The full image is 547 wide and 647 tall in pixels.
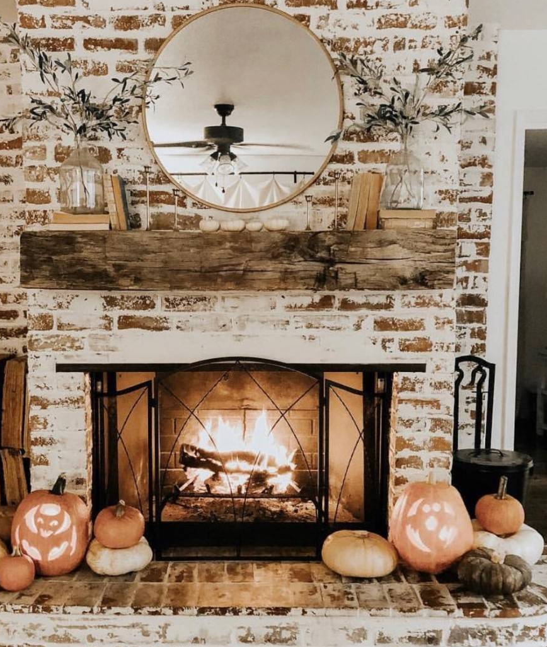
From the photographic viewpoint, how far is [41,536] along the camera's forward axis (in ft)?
7.37

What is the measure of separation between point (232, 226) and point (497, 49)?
1711 mm

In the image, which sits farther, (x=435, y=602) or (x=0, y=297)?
(x=0, y=297)

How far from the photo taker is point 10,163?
303 cm

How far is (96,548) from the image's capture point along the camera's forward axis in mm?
2316

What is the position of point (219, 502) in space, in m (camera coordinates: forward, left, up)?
(2.78, 0.22, -0.73)

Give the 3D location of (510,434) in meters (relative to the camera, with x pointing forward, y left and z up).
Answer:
(3.39, -1.15, -0.54)

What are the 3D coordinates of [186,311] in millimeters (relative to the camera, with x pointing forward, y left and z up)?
(2479, 314, 41)

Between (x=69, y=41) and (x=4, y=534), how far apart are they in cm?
177

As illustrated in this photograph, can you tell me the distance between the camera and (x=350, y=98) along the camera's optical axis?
2.48 m

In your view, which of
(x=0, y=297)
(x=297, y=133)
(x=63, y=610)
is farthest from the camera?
(x=0, y=297)

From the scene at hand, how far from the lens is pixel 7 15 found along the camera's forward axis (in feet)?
9.45

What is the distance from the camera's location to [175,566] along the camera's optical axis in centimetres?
238

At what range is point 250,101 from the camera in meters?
2.45

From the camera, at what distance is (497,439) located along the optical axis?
3.40 metres

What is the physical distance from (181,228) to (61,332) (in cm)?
57

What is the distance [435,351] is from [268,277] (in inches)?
27.0

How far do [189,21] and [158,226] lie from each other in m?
0.70

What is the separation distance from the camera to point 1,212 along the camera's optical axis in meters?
3.04

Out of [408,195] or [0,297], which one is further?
[0,297]

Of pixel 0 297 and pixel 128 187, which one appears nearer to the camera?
pixel 128 187

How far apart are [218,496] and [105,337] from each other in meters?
0.79

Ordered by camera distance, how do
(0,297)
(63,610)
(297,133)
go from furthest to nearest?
(0,297)
(297,133)
(63,610)
